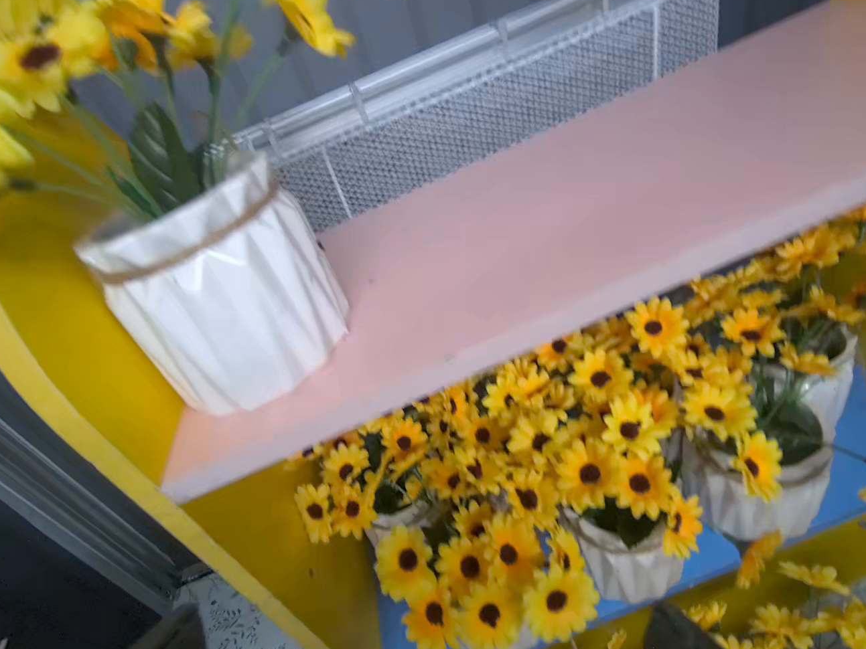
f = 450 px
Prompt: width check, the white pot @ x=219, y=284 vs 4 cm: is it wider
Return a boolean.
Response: True

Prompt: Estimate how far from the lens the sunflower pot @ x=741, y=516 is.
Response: 32.2 cm

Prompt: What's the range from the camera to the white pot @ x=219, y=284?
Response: 17.0 cm

